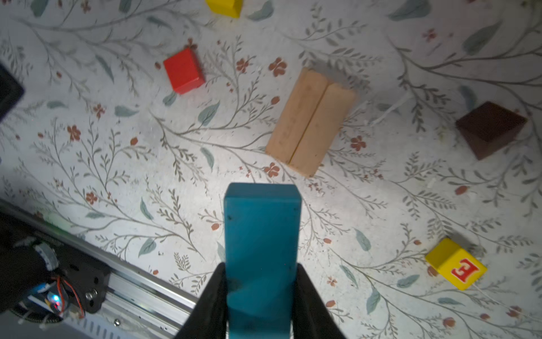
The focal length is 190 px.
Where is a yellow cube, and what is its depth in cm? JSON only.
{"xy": [452, 262], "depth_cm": 17.0}
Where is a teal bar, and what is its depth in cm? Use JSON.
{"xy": [262, 207], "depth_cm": 7.0}
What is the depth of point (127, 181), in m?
0.231
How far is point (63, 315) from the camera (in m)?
0.275
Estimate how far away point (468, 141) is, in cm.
16.9
